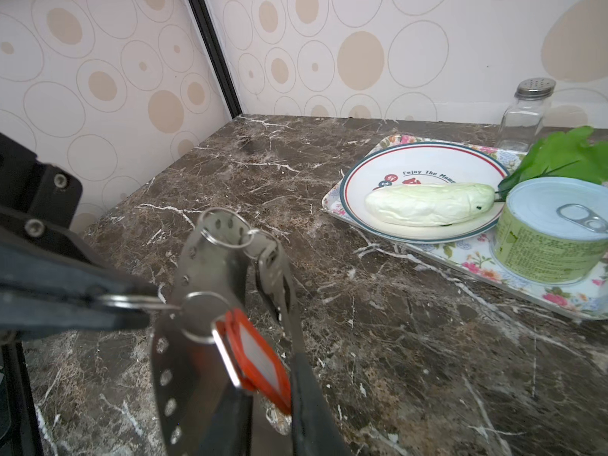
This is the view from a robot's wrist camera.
| the pale cabbage at <428, 202> forward distance from tips along the gripper's axis | 8.1 in |
| lateral gap from the gripper to the green can at <558, 228> | 9.3 in right |
| the green can at <558, 228> depth along approach from fingertips | 5.0 in |
| jaws-to-red key tag at <255, 357> translation | 0.2 in left, then 0.6 in up, then 0.2 in back |
| sideways move to the pale cabbage at <428, 202> | 6.8 in right |
